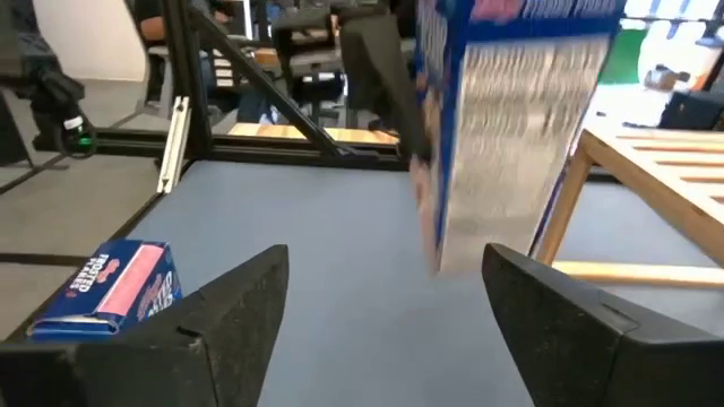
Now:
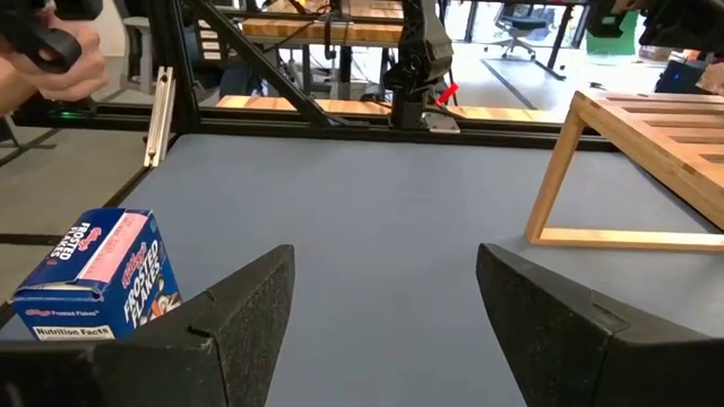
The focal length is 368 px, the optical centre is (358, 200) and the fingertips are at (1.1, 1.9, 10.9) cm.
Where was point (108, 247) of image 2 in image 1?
[125, 279]
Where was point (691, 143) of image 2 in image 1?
[701, 183]
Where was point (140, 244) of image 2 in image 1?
[156, 276]
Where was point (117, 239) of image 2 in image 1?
[134, 271]
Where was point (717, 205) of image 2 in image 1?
out of view
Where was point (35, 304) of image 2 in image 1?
[54, 336]
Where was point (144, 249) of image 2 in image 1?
[159, 281]
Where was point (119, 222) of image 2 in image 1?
[136, 254]
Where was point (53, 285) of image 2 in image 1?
[72, 317]
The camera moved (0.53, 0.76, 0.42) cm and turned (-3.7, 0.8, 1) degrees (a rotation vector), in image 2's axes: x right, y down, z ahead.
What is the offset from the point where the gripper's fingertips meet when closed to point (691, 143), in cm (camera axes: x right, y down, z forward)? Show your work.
Same point in image 1: (701, 183)
Lens distortion: small, but the parallax is too slight for a reliable depth
Depth: about 24.8 cm
Right of the camera: about 22.8 cm
Down from the camera: about -3.9 cm
From the fingertips = (right, down, depth) - fingertips = (22.8, -3.9, 24.8) - (1.1, 1.9, 10.9) = (21.7, -5.8, 13.9) cm
If I closed now, would that point be between the fingertips? no
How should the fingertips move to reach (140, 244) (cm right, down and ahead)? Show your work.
Same point in image 1: (156, 276)
Lens distortion: small
With the camera's turn undone = (156, 276) rotated by (3.7, -0.8, -1) degrees = (153, 256)
Shift in x = 153 - 140 = 13 px
Pixels from centre = 153 - 358 = -205 px
Depth = (focal length * move right - pixels from centre * move ahead) / shift = (368 * 0.53 - (-205) * 0.42) / 13 = (195.04 - (-86.1)) / 13 = 281.14 / 13 = 21.6 cm
Right of the camera = (x - centre x) * depth / focal length = (140 - 358) * 21.6 / 368 = -12.8 cm
Down from the camera = (y - centre y) * depth / focal length = (244 - 200) * 21.6 / 368 = 2.6 cm
From the fingertips = (right, down, depth) - fingertips = (-12.8, 2.6, 21.6) - (1.1, 1.9, 10.9) = (-13.9, 0.7, 10.7) cm
If I closed now, would that point be between the fingertips? no
